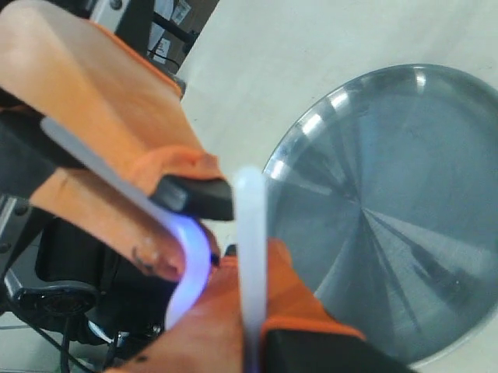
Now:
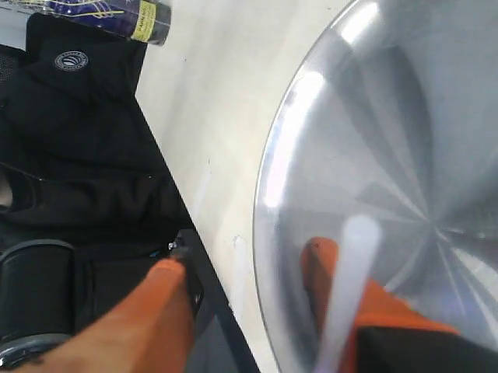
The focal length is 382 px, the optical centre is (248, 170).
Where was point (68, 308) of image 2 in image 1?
[103, 262]
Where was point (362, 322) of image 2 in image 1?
on the gripper
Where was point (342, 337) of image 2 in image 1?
on the gripper
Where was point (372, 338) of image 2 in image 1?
on the gripper
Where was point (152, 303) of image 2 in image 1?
on the gripper
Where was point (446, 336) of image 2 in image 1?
on the gripper
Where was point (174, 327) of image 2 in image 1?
on the gripper
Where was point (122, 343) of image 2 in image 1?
on the gripper
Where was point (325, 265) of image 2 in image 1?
on the gripper
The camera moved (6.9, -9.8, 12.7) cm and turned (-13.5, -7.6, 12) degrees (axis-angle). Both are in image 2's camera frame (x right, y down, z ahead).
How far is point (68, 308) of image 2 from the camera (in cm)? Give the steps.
Match in image 1: (103, 262)
Lens distortion: small
With the camera's turn undone = (103, 262) rotated by (13.5, 7.6, -12) degrees = (174, 190)
Shift in y = 190 - 308 = -118 px
Pixels from centre = 190 - 170 = 20 px
Depth = (focal length × move down - pixels from centre × move ahead) / shift = (382 × (-9.8) - 20 × 12.7) / (-118) = (-3743.6 - 254) / (-118) = -3997.6 / (-118) = 33.9 cm
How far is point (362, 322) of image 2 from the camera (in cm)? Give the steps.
Match in image 1: it moves with the camera, so can't triangulate
Depth ≈ 8.0 cm
